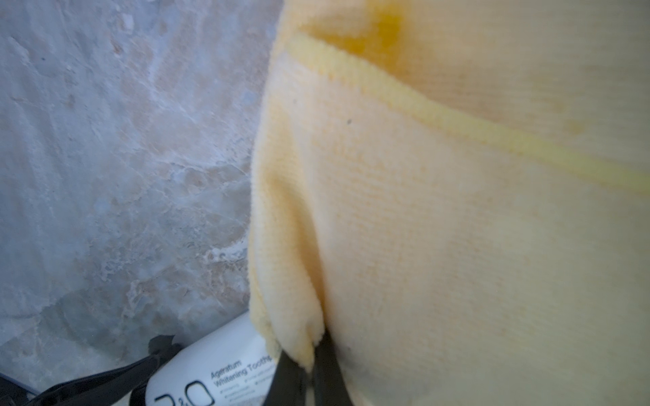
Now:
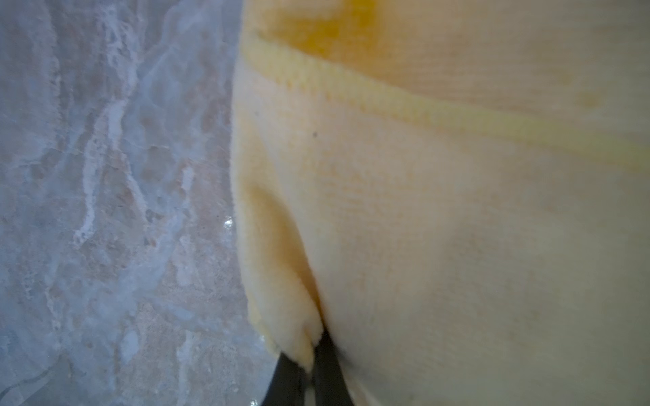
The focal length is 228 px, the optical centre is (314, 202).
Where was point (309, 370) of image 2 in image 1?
on the gripper
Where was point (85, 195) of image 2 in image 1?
[250, 221]
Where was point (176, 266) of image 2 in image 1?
hidden
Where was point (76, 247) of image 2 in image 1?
[204, 261]
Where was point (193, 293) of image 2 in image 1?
hidden
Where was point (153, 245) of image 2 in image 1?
hidden
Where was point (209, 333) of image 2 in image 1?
hidden
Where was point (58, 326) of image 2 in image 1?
[130, 315]
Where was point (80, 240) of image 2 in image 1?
[215, 256]
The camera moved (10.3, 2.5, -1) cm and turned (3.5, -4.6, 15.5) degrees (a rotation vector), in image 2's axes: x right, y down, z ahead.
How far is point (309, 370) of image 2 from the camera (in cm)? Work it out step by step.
Match in image 1: it moves with the camera, so can't triangulate
Depth by eye ≈ 6.8 cm
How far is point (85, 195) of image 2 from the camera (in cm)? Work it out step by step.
Match in image 1: (250, 221)
Lens distortion: small
With the camera's turn undone = (250, 221) rotated by (-3.5, 4.6, -15.5) degrees = (278, 248)
Shift in x = 278 - 85 = 193 px
Pixels from centre = 278 - 314 = -36 px
Depth = (focal length × move right - pixels from centre × move ahead) / shift = (228 × 10.3 - (-36) × (-1)) / 193 = (2348.4 - 36) / 193 = 2312.4 / 193 = 12.0 cm
